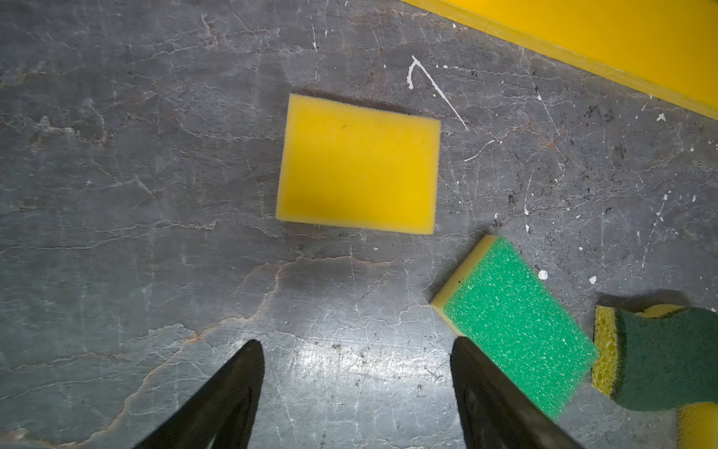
Query: In top-left-origin pixel coordinates, is the y of the yellow sponge at [358, 163] minus the y of the bright green sponge at [512, 326] negative or positive?
Result: negative
Query: If a sheet slid horizontally across the camera's lens and covered the bright green sponge at [512, 326] before the yellow sponge at [358, 163], which side did it come in from, right or left?
Result: right
Query: If this photo were flipped left-to-right, would the yellow sponge at [358, 163] appear to the left or right of the bright green sponge at [512, 326]?
Result: right
